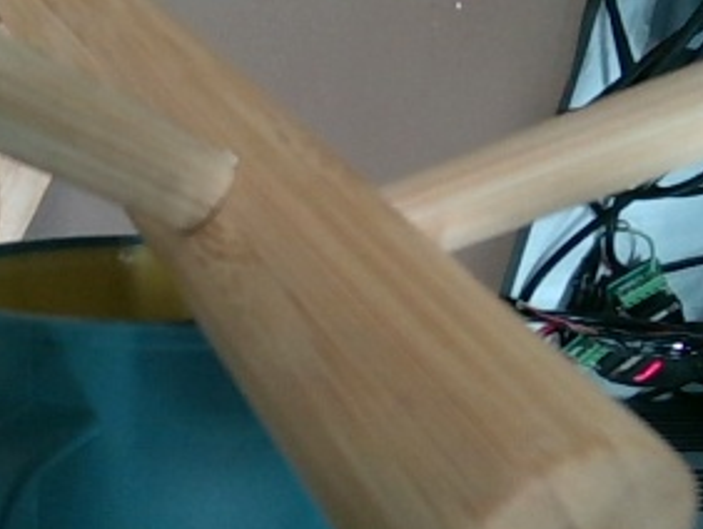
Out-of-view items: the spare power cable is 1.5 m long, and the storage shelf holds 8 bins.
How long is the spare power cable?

1.5 m

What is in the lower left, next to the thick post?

A teal object with a yellow inside, which looks like a cup, is next to the post.

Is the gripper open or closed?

Can't tell, no gripper is visible

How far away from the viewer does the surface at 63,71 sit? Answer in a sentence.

It's roughly 8.5 cm from the lens.

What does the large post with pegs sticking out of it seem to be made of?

It seems to be made of light-coloured wood.

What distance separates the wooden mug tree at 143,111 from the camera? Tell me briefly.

Somewhere near 9.4 cm.

